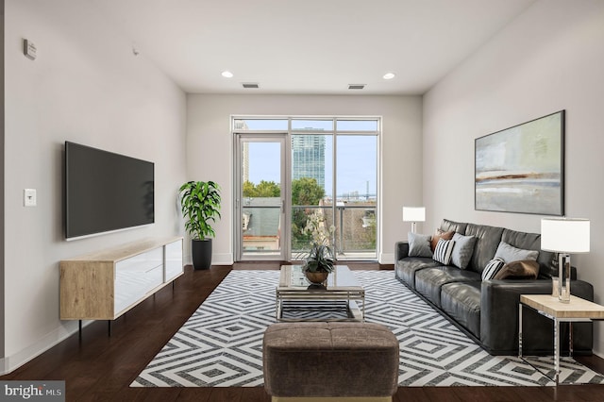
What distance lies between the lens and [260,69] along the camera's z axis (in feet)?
18.4

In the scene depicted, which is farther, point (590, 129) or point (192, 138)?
point (192, 138)

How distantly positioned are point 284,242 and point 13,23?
5188mm

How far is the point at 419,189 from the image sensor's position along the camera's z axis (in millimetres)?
7070

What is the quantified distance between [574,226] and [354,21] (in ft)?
9.31

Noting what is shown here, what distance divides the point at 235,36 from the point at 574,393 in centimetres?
442

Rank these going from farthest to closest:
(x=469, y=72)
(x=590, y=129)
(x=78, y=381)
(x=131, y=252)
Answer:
(x=469, y=72) → (x=131, y=252) → (x=590, y=129) → (x=78, y=381)

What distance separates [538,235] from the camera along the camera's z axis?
11.2 feet

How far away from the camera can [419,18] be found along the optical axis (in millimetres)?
4047

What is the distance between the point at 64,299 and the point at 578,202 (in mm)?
4178

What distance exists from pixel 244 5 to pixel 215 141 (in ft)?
11.2

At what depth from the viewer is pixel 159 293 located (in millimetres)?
4883

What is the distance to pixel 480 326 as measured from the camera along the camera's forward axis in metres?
3.02

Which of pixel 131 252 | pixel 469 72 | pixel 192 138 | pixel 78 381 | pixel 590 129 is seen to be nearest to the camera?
pixel 78 381

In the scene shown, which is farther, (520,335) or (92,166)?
(92,166)

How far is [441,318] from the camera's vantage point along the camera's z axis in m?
3.81

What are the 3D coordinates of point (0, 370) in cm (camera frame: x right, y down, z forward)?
(-196, 110, 256)

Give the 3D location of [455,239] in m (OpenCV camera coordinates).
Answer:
(1.79, 0.45, 4.58)

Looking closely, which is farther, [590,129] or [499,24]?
[499,24]

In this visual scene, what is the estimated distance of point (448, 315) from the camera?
368 cm

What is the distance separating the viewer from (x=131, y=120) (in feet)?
15.1

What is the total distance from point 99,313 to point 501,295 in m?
3.06

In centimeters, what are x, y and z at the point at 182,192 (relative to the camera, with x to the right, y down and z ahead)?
(-204, -15, 671)
